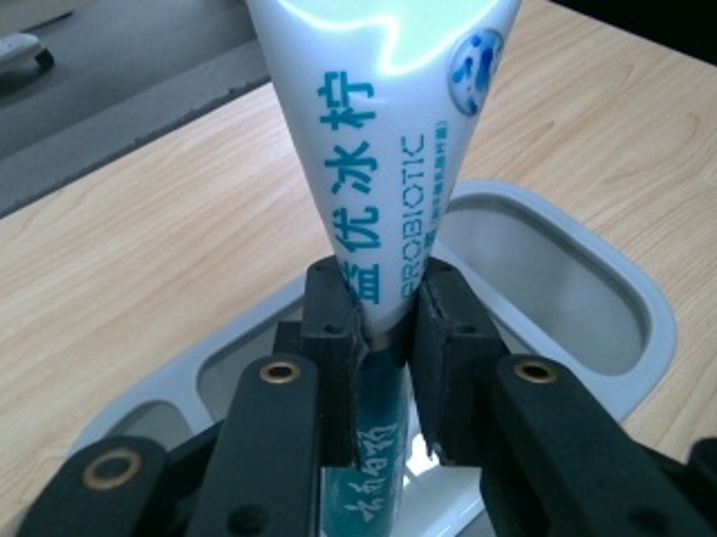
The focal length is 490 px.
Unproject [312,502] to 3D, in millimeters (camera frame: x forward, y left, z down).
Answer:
(51, 5, 25)

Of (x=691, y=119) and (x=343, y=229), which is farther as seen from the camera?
(x=691, y=119)

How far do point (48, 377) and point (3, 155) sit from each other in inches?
54.75

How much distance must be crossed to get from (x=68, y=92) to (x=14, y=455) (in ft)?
5.155

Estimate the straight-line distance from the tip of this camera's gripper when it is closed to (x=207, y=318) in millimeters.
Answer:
169

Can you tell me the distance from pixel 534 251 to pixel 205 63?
158.9 centimetres

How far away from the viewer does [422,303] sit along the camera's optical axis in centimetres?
9.1

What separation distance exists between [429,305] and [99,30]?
2.023 meters

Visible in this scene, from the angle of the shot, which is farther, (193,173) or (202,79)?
(202,79)

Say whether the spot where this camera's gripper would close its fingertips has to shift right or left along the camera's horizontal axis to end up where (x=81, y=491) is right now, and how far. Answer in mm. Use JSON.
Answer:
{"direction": "left", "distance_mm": 34}

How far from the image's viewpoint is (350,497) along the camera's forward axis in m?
0.109

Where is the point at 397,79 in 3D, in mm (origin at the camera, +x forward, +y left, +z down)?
(67, -5, -26)

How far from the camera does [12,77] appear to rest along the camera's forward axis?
4.965 feet

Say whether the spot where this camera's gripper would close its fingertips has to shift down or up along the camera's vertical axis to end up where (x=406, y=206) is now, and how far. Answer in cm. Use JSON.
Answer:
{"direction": "up", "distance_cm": 1.7}

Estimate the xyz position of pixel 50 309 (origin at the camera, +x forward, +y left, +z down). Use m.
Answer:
(0.265, 0.175, 0.024)

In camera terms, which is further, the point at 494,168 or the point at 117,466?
the point at 494,168

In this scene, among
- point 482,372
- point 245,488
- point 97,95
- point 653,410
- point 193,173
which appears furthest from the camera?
point 97,95

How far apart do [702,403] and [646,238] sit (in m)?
0.095

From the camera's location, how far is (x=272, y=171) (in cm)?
32.3

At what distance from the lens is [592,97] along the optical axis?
0.354 meters

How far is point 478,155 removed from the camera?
0.323m

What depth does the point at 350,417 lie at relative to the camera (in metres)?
0.081

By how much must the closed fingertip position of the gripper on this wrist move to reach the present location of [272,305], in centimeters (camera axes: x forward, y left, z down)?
(1.7, 2.6, 0.2)

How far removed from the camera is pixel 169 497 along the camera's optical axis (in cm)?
5.9

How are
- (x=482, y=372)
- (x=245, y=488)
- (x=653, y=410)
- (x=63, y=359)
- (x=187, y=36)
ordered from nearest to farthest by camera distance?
(x=245, y=488) < (x=482, y=372) < (x=653, y=410) < (x=63, y=359) < (x=187, y=36)

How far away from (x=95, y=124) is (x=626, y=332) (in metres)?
1.539

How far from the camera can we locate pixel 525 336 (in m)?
0.124
